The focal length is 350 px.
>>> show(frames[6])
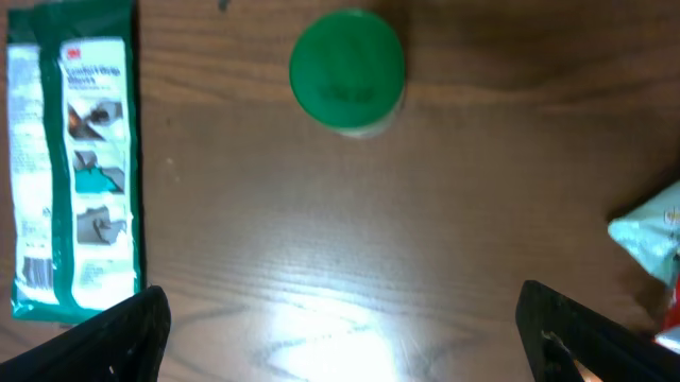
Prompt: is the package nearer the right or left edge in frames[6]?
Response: Right

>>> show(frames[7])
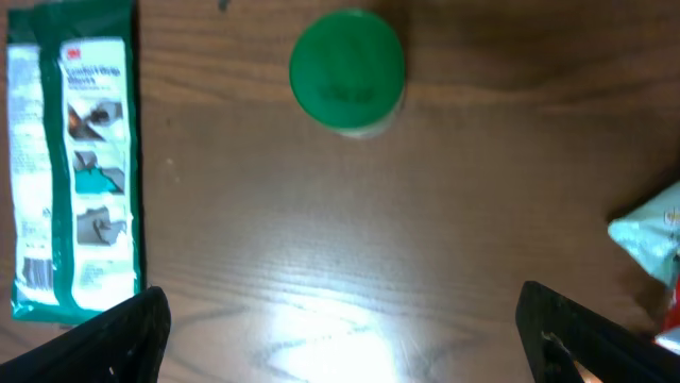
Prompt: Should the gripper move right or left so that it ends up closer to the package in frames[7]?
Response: Right

